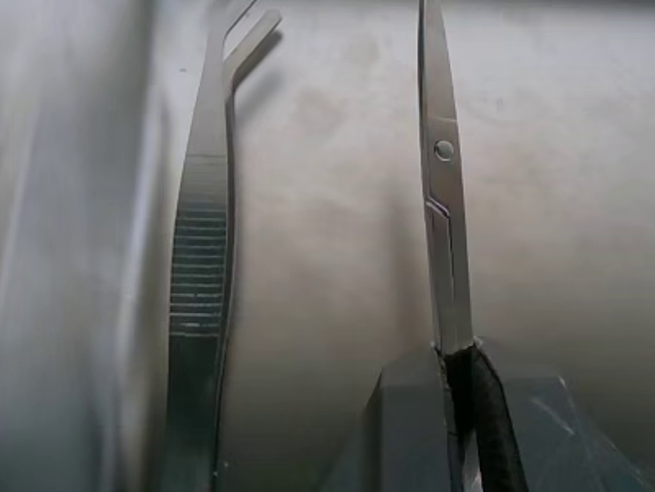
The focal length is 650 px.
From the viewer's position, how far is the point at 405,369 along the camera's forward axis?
0.08 meters

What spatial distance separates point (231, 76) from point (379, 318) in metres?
0.07

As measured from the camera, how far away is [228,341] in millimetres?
118

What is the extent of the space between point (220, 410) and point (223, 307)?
0.02 m

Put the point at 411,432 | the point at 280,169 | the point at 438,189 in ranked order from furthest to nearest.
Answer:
the point at 280,169 → the point at 438,189 → the point at 411,432

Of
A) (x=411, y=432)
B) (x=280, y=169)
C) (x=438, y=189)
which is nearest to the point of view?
(x=411, y=432)

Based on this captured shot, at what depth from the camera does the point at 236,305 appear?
0.403 feet

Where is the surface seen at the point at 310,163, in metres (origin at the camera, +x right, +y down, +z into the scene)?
(-0.003, -0.017, 0.140)

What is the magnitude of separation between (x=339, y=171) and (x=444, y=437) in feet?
0.26

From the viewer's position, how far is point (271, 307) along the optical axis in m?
0.12

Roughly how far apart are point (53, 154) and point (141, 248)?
2.1cm

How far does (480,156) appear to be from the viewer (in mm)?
141

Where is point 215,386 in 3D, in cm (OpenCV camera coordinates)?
(-1.9, 2.4, 11.1)

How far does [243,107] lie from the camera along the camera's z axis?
5.72 inches

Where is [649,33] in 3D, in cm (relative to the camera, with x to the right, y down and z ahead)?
(8.2, -5.4, 15.9)

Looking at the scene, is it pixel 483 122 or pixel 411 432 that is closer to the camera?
pixel 411 432

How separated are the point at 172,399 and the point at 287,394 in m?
0.02

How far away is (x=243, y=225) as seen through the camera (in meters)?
0.13

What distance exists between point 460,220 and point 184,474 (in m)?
0.06

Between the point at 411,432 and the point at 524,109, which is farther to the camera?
the point at 524,109

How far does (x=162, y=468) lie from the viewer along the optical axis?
10.2cm

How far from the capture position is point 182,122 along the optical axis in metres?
0.14

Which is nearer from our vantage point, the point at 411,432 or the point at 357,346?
the point at 411,432
